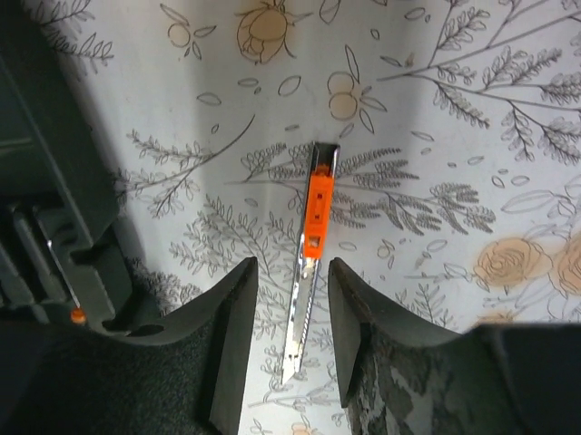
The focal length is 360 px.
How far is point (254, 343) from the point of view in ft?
0.623

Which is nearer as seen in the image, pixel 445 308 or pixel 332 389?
pixel 445 308

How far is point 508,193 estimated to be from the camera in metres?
0.146

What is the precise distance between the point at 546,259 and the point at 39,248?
0.706 feet

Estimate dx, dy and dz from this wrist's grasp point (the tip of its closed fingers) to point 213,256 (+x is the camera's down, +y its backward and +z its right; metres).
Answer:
(-0.002, -0.017, -0.037)

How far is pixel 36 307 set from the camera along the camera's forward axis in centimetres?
16.0

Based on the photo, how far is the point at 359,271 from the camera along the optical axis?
0.166 metres

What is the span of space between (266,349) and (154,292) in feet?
0.216

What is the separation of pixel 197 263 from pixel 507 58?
0.493 feet

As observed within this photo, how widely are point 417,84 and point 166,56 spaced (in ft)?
0.300

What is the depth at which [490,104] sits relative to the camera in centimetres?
13.0

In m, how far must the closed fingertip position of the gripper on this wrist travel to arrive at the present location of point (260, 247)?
0.021

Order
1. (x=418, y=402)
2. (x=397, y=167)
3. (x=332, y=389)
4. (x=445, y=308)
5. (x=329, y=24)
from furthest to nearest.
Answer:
(x=332, y=389) > (x=445, y=308) > (x=397, y=167) > (x=329, y=24) > (x=418, y=402)

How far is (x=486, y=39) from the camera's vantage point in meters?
0.121

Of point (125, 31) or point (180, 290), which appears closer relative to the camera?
point (125, 31)

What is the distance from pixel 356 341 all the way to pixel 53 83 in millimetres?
127

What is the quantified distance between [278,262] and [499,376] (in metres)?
0.138

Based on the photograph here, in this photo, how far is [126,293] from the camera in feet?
0.488

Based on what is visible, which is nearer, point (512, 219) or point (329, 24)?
point (329, 24)

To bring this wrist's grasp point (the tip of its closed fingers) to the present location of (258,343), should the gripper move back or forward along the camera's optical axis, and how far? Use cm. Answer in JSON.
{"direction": "forward", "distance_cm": 4.1}

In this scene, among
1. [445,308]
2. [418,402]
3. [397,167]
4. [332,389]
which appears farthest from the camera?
[332,389]

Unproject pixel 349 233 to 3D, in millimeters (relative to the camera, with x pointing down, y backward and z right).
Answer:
(5, -158, 25)

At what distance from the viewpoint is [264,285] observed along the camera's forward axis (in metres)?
0.173

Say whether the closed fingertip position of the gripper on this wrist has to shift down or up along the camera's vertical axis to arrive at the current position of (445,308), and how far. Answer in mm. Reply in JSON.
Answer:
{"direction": "down", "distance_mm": 24}

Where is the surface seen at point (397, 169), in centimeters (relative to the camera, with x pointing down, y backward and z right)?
(-2.1, -14.3, 4.2)

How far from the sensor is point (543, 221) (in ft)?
0.494

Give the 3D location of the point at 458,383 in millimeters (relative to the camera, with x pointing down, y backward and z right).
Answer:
(17, -38, 18)
